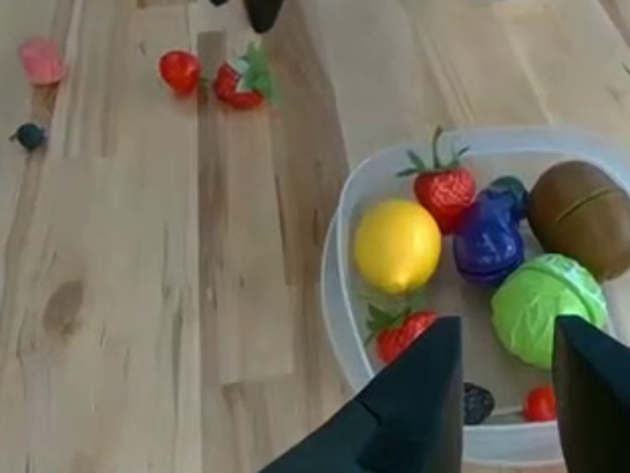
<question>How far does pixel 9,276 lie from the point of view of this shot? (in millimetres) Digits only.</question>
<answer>373</answer>
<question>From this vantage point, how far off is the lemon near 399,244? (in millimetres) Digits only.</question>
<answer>309</answer>
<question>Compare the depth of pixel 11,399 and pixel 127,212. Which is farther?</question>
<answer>pixel 127,212</answer>
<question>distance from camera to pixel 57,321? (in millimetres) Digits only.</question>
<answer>353</answer>
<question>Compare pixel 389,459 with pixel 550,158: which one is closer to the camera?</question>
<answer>pixel 389,459</answer>
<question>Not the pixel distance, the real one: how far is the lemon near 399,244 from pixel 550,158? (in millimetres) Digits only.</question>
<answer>135</answer>
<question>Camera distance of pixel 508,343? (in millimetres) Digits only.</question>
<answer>290</answer>
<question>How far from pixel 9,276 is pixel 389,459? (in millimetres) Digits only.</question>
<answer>350</answer>
